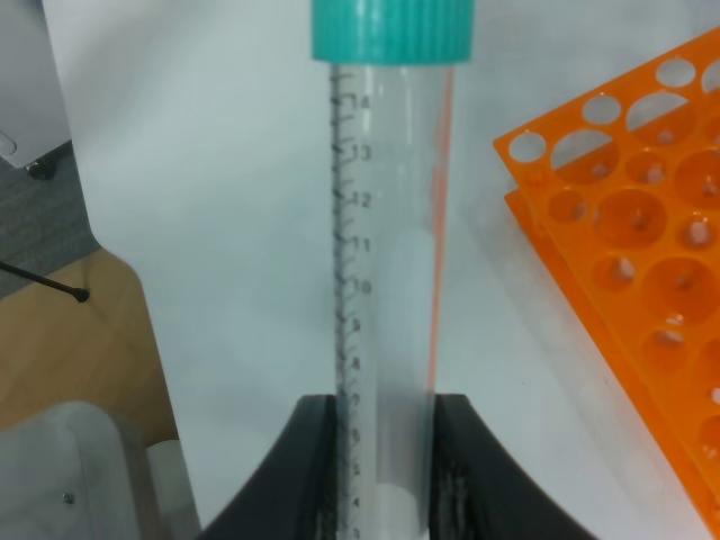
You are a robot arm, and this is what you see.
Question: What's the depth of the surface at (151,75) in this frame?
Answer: 0.500 meters

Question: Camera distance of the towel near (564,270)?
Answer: not in frame

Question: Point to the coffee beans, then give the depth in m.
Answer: no coffee beans visible

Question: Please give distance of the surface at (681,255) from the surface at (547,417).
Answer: 0.094 meters

